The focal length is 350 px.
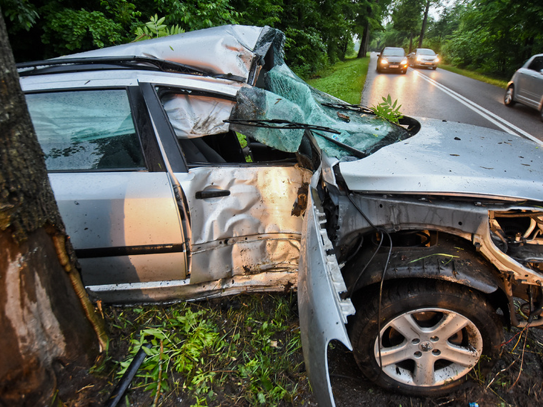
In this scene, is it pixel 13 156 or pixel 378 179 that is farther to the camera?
pixel 378 179

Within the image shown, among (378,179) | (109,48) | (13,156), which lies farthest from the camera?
(109,48)

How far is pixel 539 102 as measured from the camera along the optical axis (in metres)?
8.01

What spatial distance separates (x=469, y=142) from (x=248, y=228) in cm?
163

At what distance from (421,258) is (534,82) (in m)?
8.92

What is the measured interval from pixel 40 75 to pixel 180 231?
4.71 feet

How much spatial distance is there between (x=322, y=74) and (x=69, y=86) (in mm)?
15808

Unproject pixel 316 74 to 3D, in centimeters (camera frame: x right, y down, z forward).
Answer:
(208, -599, 1614)

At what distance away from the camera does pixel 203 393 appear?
2.02 meters

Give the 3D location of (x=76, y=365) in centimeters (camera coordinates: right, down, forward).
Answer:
(-98, 82, 176)

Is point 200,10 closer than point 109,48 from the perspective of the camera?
No

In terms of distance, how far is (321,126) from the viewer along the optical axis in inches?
92.0

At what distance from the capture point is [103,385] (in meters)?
1.87

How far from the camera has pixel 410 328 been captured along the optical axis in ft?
6.42

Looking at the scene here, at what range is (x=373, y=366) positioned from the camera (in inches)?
78.4

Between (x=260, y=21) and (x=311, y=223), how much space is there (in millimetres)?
9836

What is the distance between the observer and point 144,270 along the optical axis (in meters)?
2.22

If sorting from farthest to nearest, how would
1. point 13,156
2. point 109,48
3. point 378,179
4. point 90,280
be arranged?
point 109,48 > point 90,280 > point 378,179 > point 13,156

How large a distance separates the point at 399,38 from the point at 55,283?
6060 cm

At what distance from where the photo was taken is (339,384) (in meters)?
2.13

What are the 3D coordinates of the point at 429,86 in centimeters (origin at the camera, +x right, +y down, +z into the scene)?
(627, -468, 1378)

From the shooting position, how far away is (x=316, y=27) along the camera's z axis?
16.9 meters

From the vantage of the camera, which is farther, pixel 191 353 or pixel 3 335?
pixel 191 353
